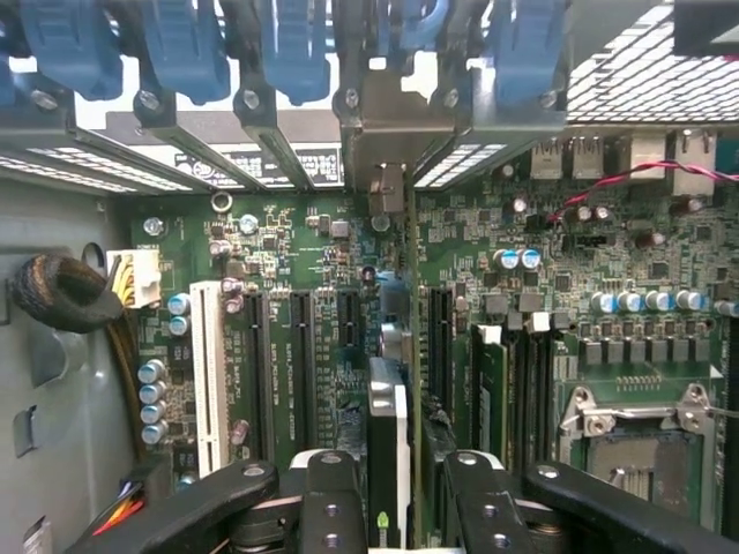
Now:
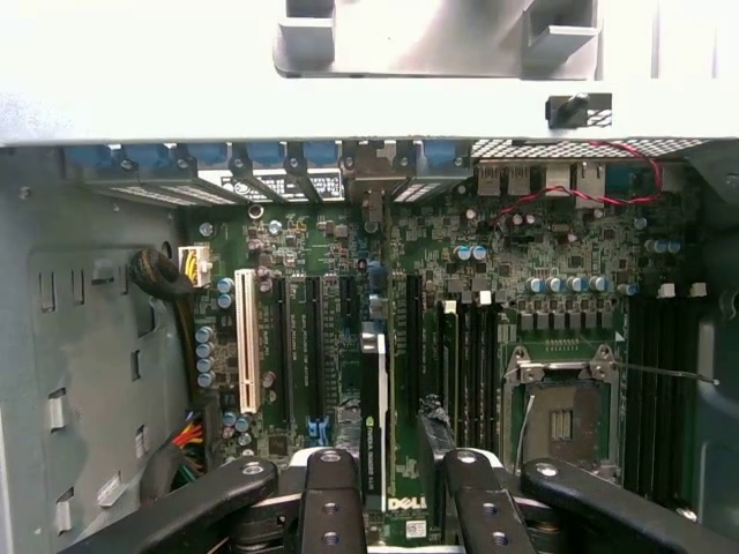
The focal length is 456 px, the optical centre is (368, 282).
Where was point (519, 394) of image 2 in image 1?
[579, 449]
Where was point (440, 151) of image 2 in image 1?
[526, 72]
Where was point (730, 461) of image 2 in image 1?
out of view
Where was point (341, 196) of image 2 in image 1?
[339, 181]
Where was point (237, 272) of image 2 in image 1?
[193, 287]
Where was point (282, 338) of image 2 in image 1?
[258, 376]
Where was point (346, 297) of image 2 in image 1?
[347, 320]
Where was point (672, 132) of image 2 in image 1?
out of view
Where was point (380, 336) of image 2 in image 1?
[399, 388]
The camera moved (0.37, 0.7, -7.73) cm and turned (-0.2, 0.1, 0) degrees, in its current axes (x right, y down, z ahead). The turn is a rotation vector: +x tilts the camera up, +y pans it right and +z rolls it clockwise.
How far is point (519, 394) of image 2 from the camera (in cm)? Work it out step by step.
Match in image 1: (579, 449)
Lens distortion: small
With the camera's turn undone = (579, 449) rotated by (0.2, -0.1, 0) degrees = (578, 447)
Parallax in x = 578 - 519 = 59 px
Pixels from centre = 578 - 368 = 210 px
Depth = (focal length × move right - pixels from centre × move ahead) / parallax = (456 × 0.37 - 210 × (-7.73)) / 59 = (168.72 - (-1623.3)) / 59 = 1792.02 / 59 = 30.4 cm
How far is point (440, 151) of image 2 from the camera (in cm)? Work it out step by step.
Match in image 1: (526, 72)
Lens distortion: small
With the camera's turn undone = (526, 72) rotated by (0.2, -0.1, 0) degrees = (525, 70)
Parallax in x = 525 - 440 = 85 px
Pixels from centre = 525 - 368 = 157 px
Depth = (focal length × move right - pixels from centre × move ahead) / parallax = (456 × 0.37 - 157 × (-7.73)) / 85 = (168.72 - (-1213.61)) / 85 = 1382.33 / 85 = 16.3 cm
